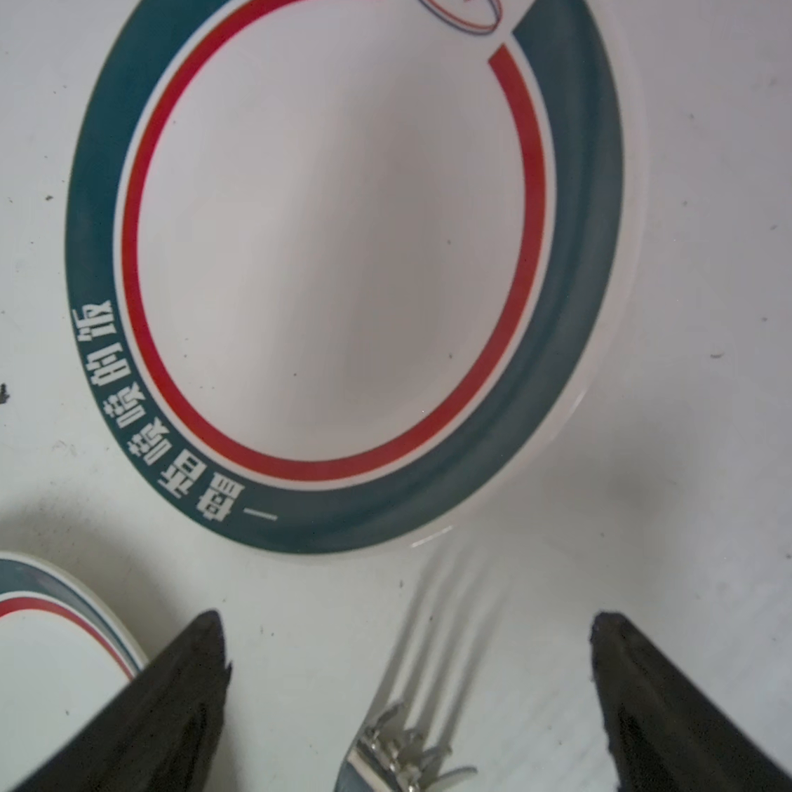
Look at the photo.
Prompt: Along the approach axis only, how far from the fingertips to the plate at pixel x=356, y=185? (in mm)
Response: approx. 87 millimeters

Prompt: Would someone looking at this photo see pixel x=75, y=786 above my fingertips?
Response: no

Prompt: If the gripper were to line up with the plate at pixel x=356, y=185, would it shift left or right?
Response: left

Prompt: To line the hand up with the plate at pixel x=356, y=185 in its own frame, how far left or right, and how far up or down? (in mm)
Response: left 12 millimeters, then up 69 millimeters

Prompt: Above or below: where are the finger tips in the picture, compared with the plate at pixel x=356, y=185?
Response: below

